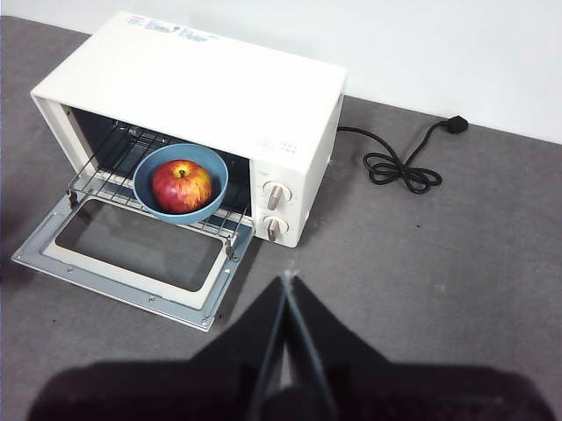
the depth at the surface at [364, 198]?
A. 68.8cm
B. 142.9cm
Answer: A.
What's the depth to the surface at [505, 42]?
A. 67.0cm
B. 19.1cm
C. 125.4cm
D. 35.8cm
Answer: A.
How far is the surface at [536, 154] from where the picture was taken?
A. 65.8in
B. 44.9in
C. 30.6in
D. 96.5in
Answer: C.
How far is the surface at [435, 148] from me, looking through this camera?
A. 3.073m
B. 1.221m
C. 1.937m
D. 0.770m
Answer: D.
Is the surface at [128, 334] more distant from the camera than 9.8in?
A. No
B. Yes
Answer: B.
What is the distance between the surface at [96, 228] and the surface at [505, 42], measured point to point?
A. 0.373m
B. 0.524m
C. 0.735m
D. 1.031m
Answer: C.
